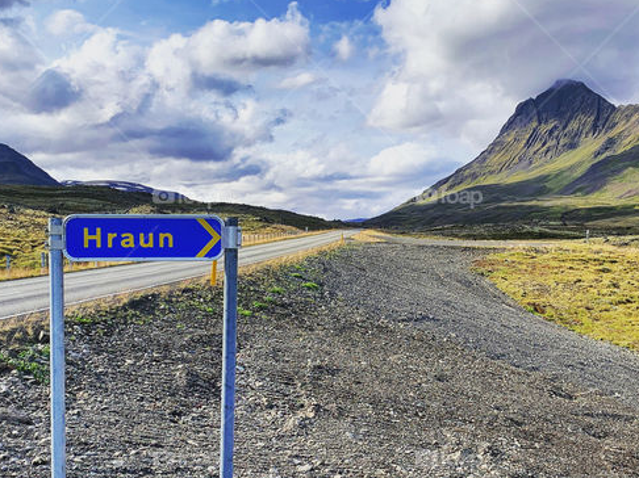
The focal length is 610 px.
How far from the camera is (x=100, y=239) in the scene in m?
5.94

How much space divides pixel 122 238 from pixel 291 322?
1575cm

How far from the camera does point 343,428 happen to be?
12756 mm

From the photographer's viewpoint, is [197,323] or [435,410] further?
[197,323]

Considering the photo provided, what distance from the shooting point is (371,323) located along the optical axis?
23.3 metres

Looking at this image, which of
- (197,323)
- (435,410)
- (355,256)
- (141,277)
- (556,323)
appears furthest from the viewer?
(355,256)

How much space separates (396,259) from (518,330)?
20278 millimetres

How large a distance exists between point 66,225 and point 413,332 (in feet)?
60.4

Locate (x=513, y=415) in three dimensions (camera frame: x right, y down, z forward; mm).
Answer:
(5095, 4682, 15257)

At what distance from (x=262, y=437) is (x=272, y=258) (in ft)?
86.6

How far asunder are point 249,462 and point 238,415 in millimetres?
2307

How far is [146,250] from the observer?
596cm

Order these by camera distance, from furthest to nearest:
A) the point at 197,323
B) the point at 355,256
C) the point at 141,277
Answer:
the point at 355,256
the point at 141,277
the point at 197,323

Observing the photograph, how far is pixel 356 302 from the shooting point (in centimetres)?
2677

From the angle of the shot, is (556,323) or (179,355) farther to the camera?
(556,323)

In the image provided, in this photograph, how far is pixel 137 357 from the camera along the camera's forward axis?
15.5 meters

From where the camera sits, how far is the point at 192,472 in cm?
1024

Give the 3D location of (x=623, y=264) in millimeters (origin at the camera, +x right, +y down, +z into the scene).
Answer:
(26849, 2271, 50419)

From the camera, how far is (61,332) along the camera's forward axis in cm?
636

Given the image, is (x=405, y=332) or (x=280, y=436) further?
(x=405, y=332)

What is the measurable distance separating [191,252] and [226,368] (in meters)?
1.26

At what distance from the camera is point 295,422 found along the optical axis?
1281 cm

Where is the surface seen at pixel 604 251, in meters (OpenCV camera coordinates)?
(28.76, 1.28, 58.13)
